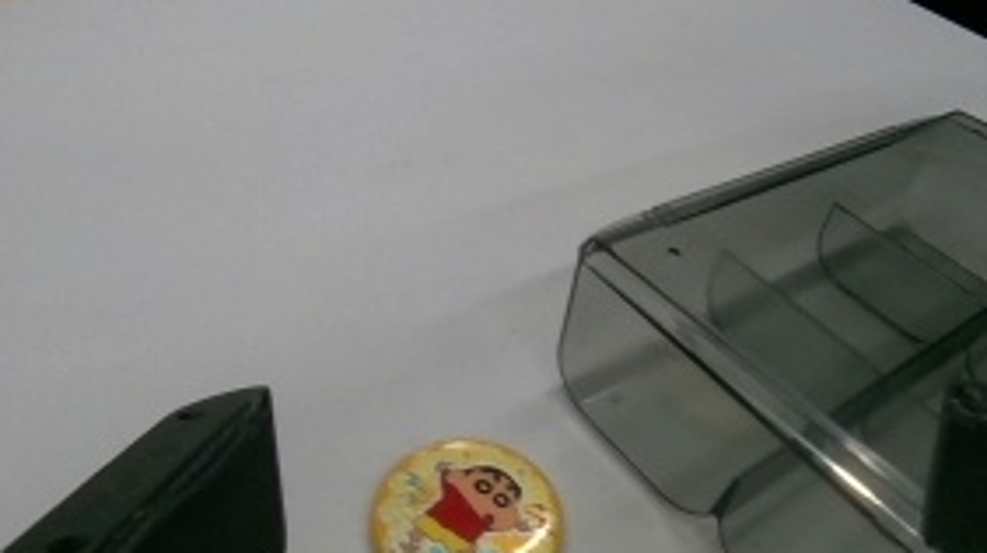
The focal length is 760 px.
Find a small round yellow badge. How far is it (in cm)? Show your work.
Location: (467, 509)
Endpoints: (372, 526), (561, 526)
Apparent span = 561 - 372 = 189 px
Real span ~ 4.3 cm
Distance from the camera = focal length * real span / apparent span = 760 * 4.3 / 189 = 17.3 cm
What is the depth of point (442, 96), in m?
0.32
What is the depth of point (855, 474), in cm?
14.3
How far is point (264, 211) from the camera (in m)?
0.25
